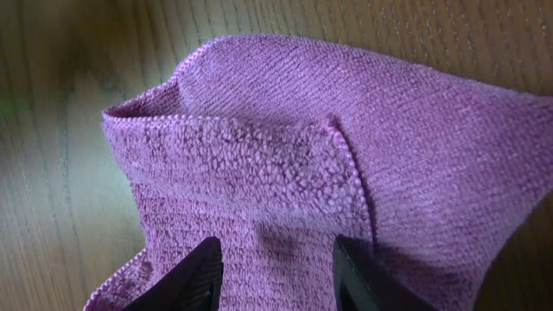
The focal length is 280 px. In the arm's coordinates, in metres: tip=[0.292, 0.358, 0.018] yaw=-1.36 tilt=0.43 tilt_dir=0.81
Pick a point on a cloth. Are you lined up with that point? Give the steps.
Cloth: pixel (304, 141)
Spot straight below the gripper: (281, 243)
Offset right in the image ≈ 0.008 m
Offset up in the image ≈ 0.039 m
Image right, in the arm's axes = (cos(yaw), sin(yaw)) = (cos(-1.36), sin(-1.36)) = (0.209, -0.978)
Image up, in the arm's axes = (-sin(yaw), cos(yaw)) = (0.978, 0.209)
Move = offset right · image right + offset up · image up = 0.008 · (0.209, -0.978) + 0.039 · (0.978, 0.209) = (0.040, 0.000) m
Goal = tip + move = (0.292, 0.358) + (0.040, 0.000) = (0.332, 0.358) m
Distance to move = √(0.040² + 0.000²) = 0.040 m
Lined up (within 0.02 m)? 0.040 ≥ 0.02, so no
